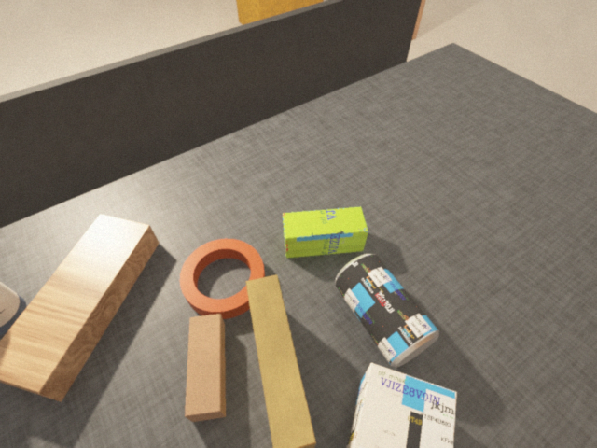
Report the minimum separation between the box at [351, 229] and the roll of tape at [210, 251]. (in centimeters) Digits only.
3.6
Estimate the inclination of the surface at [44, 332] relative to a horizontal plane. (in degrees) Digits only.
0
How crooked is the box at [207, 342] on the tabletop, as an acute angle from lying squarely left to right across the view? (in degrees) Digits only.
82
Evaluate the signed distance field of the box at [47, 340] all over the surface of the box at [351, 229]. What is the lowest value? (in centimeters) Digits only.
18.5
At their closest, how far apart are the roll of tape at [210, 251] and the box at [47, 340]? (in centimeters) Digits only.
6.4
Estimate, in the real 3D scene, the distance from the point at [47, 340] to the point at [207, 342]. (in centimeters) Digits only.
17.5
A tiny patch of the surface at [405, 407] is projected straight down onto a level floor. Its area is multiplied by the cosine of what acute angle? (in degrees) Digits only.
0
